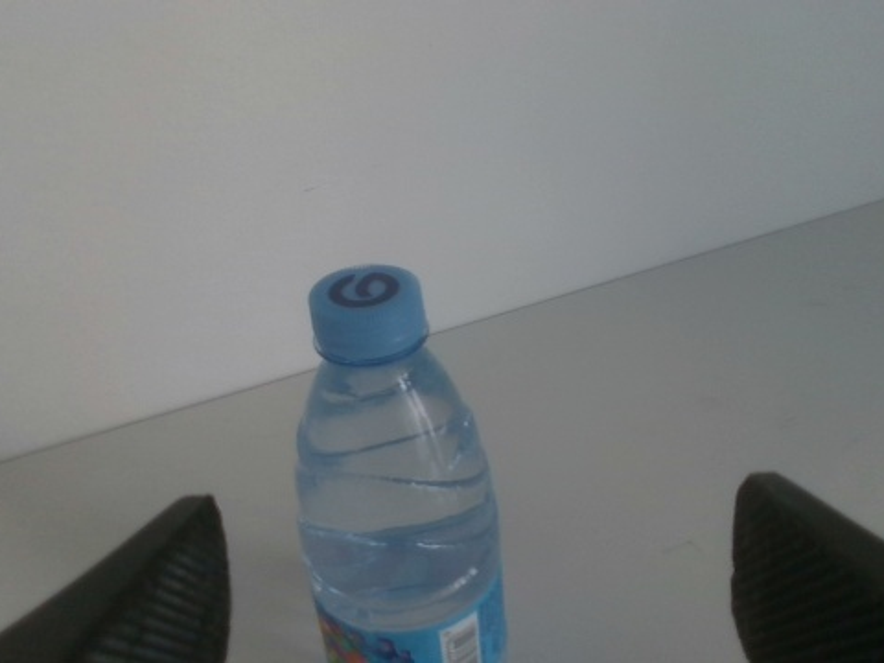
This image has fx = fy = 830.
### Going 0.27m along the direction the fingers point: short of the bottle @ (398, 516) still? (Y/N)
N

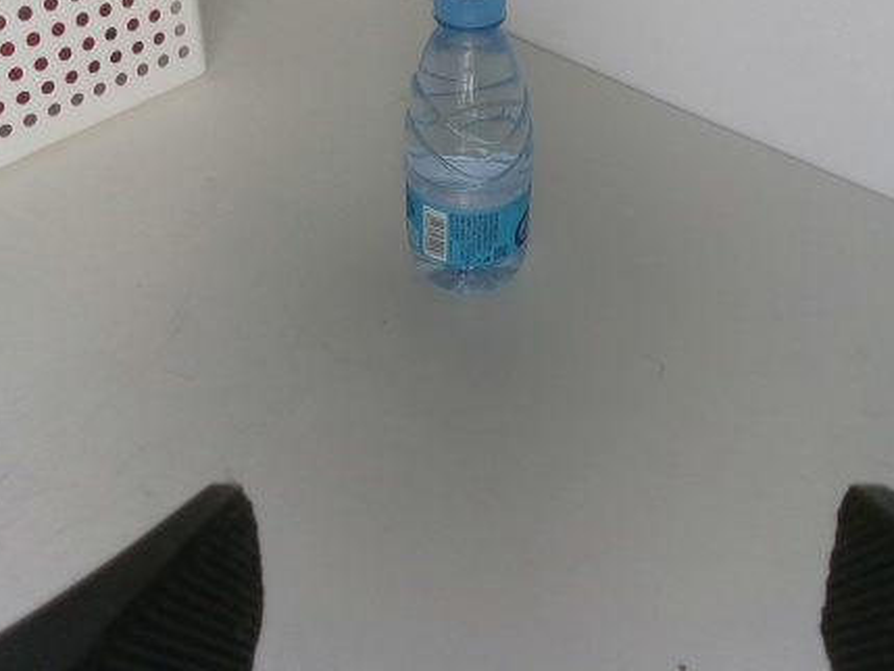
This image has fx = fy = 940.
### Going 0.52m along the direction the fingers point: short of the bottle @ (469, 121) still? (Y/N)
N

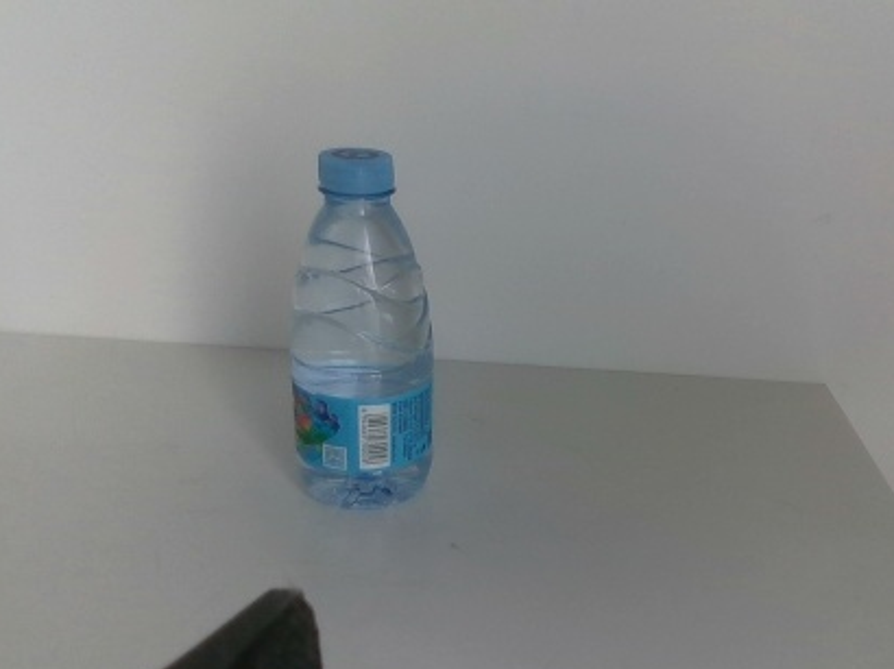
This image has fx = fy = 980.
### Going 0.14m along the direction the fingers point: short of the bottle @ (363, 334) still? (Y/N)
Y

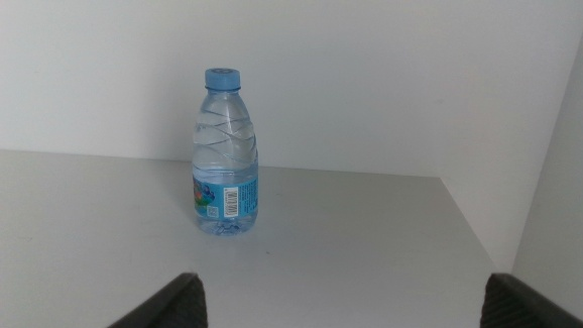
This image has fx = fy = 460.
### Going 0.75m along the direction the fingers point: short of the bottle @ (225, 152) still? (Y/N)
N

